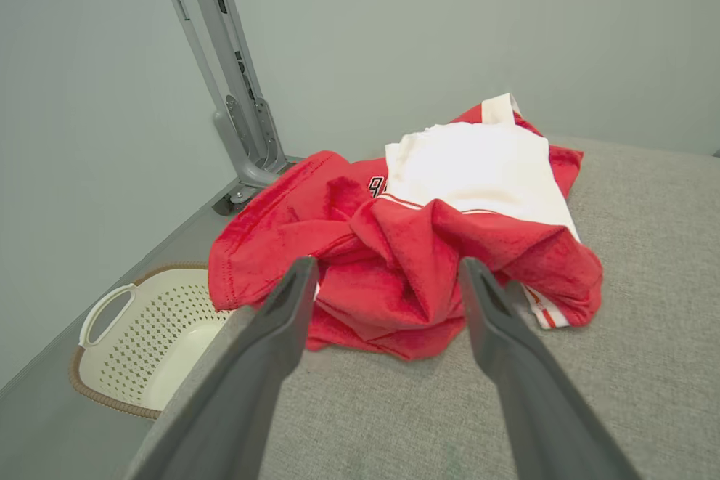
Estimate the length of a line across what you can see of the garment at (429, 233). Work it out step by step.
Physical size ≈ 26.5 cm
Edge pixels: (209, 281), (565, 205)
Size in the image = √((565 - 209)² + (281 - 205)²) = 364 px
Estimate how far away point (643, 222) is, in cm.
27.9
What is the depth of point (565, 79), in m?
0.620
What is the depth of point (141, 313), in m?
0.604
